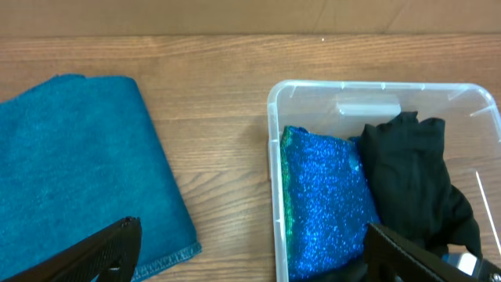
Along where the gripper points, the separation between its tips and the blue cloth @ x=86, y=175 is 196 millimetres.
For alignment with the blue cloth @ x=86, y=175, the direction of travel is left.
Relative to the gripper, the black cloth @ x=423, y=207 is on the right.
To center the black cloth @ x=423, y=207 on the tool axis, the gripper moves 215 millimetres to the right and 140 millimetres down.
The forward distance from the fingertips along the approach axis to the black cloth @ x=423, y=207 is 175 millimetres.
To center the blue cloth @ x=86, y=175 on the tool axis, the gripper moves 208 millimetres to the left and 105 millimetres down.
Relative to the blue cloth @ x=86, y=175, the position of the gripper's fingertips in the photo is lower.
